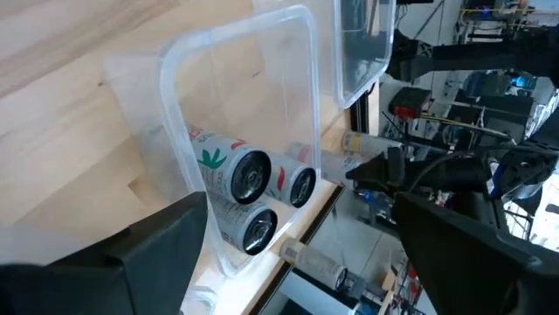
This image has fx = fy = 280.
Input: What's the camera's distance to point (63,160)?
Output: It's roughly 0.278 m from the lens.
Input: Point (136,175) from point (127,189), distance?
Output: I get 0.019 m.
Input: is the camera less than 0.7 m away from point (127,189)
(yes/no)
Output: yes
